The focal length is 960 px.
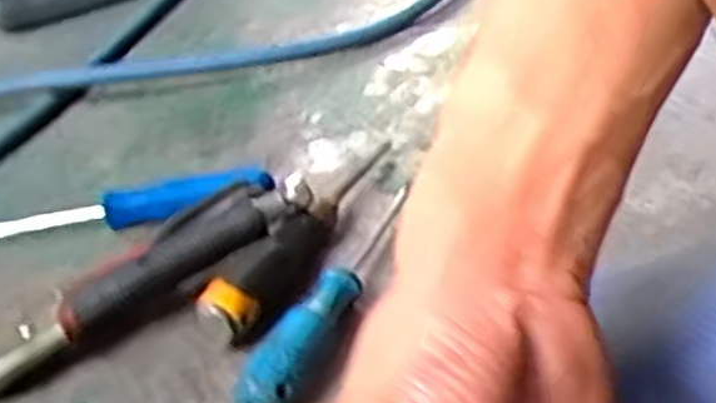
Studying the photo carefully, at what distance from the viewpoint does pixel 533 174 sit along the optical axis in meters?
0.284

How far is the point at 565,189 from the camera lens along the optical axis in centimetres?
28.2

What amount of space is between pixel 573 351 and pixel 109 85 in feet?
1.865

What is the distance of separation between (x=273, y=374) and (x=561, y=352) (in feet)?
0.648

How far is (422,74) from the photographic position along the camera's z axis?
0.730m

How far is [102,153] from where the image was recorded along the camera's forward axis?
2.313 feet

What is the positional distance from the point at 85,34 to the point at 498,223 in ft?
2.258

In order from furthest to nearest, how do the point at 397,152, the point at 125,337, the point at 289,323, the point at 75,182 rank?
the point at 75,182 → the point at 397,152 → the point at 125,337 → the point at 289,323

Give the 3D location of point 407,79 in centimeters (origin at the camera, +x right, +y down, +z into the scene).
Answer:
(3.7, -9.2, 72.8)

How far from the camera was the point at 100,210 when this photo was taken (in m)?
0.592

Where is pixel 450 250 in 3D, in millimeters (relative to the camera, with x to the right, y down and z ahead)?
(26, 14, 270)

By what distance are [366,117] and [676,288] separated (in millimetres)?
356

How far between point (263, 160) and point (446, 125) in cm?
35.2

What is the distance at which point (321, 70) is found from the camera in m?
0.761

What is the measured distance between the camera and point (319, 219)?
53.9cm

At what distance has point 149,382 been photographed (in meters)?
0.468

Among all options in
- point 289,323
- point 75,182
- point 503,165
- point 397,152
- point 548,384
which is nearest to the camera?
point 548,384

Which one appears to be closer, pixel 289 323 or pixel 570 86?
pixel 570 86

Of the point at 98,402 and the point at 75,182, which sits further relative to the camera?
the point at 75,182

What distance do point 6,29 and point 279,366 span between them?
1.895 feet

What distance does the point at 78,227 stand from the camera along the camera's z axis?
1.938 ft

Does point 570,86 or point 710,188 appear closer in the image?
point 570,86

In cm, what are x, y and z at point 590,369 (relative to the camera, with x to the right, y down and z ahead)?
(6.3, 4.6, 25.7)
